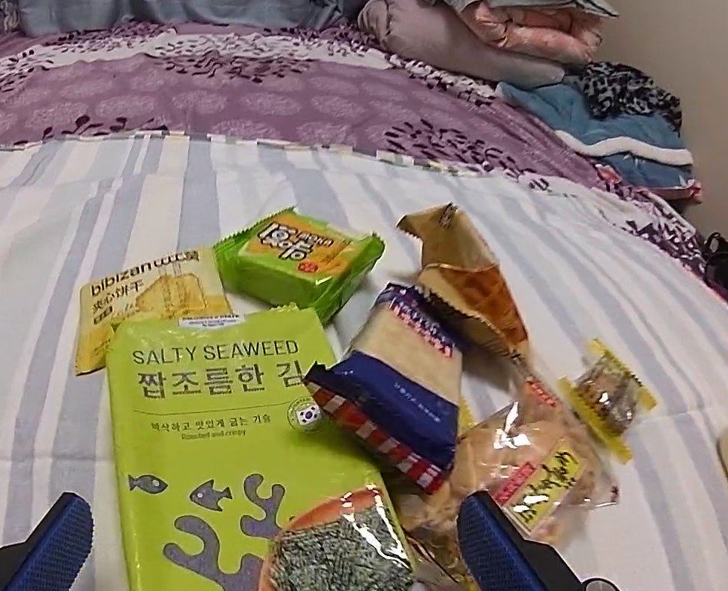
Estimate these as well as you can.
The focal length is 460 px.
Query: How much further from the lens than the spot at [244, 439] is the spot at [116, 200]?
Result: roughly 156 mm
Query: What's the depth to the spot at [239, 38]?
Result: roughly 1008 mm
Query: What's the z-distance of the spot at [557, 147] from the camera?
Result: roughly 972 mm
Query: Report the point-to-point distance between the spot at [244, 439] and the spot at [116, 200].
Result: roughly 240 mm
